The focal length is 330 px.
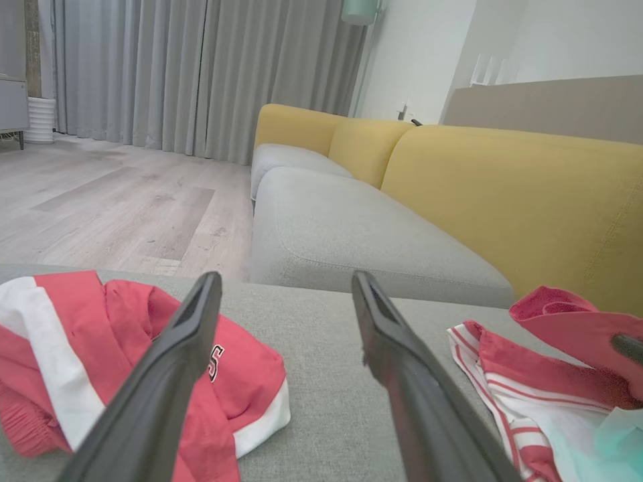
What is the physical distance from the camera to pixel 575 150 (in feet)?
2.599

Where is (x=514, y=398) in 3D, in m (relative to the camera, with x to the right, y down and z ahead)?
(0.157, 0.129, 0.276)

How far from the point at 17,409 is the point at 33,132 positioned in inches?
125.89

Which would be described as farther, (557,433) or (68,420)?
(557,433)

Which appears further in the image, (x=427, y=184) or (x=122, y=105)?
(x=122, y=105)

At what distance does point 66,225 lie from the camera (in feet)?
4.013

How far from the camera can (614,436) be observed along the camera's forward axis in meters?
0.236

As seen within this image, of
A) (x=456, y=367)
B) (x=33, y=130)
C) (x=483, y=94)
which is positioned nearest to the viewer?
(x=456, y=367)

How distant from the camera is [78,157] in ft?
7.444

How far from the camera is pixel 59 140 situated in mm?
2633

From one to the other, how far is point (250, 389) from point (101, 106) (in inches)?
149.14

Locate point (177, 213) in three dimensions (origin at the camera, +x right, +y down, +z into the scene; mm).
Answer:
(-742, -141, 1625)

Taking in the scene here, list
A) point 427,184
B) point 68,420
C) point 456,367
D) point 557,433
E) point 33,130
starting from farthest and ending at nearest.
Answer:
point 33,130 > point 427,184 > point 456,367 > point 557,433 > point 68,420

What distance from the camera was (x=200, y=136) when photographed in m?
3.326

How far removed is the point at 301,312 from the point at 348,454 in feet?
0.567

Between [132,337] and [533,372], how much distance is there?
32.0 cm

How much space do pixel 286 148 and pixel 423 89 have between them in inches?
37.98

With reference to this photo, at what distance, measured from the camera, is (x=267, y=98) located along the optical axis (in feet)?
10.997

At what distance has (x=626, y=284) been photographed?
0.694m

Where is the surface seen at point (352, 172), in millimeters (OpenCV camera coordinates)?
(185, -419, 2064)

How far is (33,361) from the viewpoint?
16.3 cm

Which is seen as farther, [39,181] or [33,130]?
[33,130]

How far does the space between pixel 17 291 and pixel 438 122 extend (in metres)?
1.982
